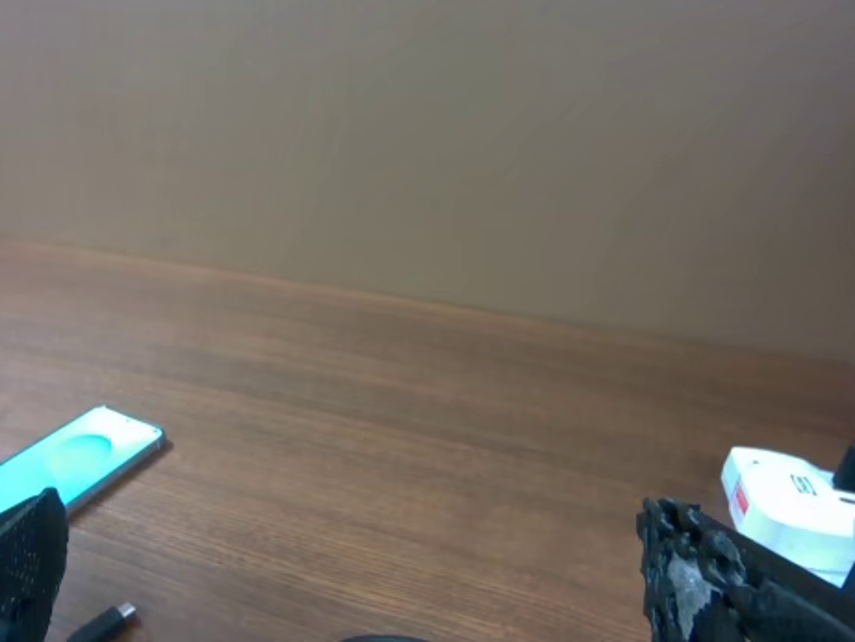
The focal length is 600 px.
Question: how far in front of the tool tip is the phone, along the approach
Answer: 9.3 inches

